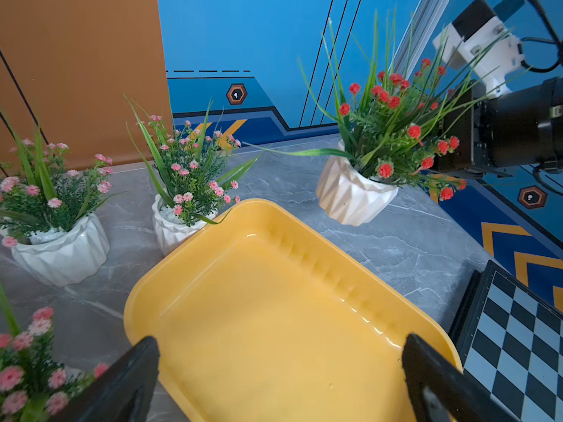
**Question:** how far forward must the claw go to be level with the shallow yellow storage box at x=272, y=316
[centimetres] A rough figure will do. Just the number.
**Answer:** 19

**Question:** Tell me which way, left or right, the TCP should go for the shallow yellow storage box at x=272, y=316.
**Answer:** left

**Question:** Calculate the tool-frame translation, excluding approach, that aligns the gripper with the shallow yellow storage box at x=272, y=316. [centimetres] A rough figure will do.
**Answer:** 1 to the left, then 21 down

